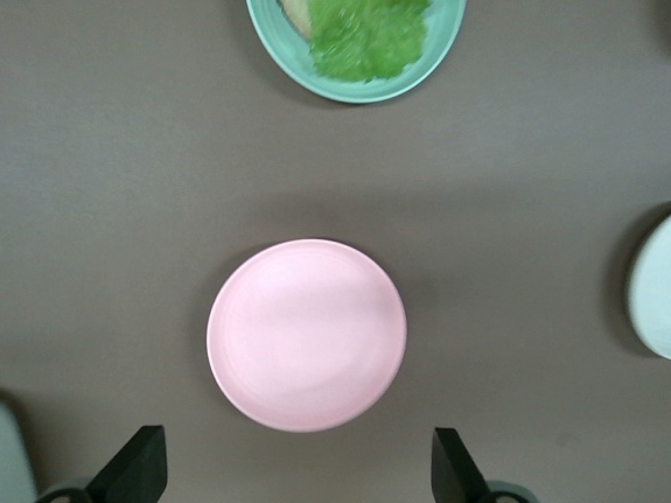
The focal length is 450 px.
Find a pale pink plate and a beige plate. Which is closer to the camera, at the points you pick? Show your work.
Pale pink plate: pixel (306, 335), depth ≈ 47.2 cm
Beige plate: pixel (668, 283), depth ≈ 53.4 cm
Comparison: 47.2 < 53.4
Closer to the camera: pale pink plate
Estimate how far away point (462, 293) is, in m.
0.501
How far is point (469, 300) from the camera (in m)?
0.505
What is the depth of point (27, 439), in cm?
44.8
